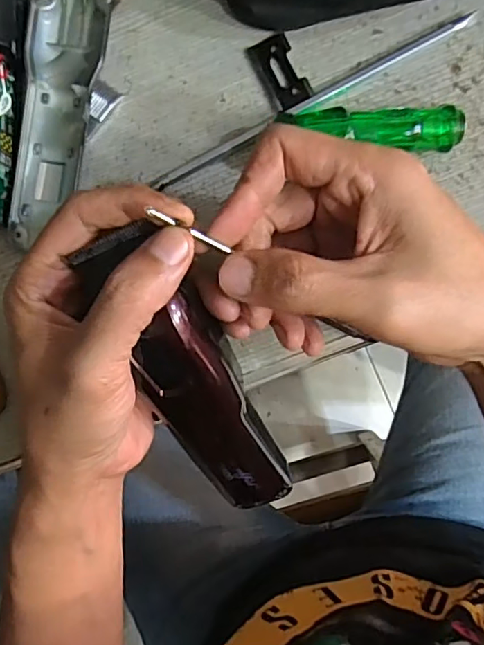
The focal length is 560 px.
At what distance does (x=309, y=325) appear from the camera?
0.255 meters

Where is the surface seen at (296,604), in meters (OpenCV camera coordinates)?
(0.037, 0.197, 0.389)

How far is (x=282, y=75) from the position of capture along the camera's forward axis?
305 mm

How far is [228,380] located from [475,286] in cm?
11.0

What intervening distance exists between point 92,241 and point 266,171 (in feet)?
0.254

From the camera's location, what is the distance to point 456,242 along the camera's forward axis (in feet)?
0.714

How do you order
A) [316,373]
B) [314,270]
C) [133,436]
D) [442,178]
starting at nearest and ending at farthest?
[314,270] < [133,436] < [442,178] < [316,373]

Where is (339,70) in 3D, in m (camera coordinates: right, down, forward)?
(0.052, -0.135, 0.304)

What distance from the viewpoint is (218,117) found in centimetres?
30.6

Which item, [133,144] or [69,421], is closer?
[69,421]

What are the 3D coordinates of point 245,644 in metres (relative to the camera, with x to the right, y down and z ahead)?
(0.002, 0.209, 0.360)

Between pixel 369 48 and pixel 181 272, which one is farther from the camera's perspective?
pixel 369 48

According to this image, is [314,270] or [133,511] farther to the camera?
[133,511]

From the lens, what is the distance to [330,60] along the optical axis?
1.000 feet

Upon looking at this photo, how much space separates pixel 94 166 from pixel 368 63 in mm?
159

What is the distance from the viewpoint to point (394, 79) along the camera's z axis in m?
0.301

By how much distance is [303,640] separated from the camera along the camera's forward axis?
34.2 cm

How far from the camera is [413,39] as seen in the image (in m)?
0.303

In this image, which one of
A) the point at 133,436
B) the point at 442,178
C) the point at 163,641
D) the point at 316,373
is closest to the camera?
the point at 133,436

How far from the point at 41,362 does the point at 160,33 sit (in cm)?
20.3

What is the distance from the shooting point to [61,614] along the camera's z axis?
0.270 meters

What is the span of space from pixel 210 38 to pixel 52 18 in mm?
88

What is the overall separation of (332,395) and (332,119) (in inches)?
37.49
